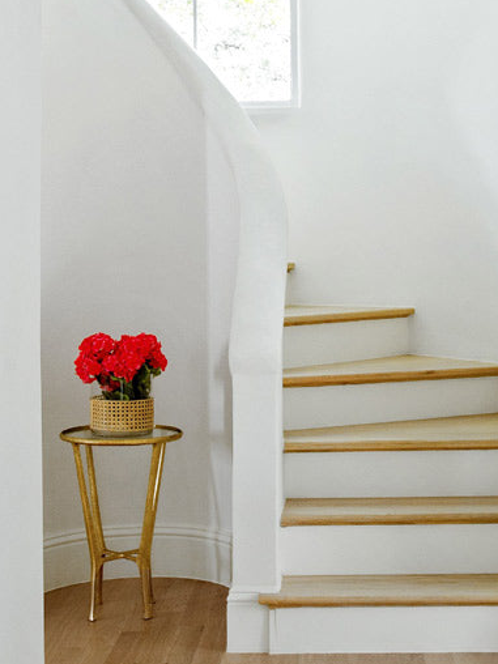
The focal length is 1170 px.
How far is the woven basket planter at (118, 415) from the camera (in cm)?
383.8
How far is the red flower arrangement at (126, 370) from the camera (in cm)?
383.4
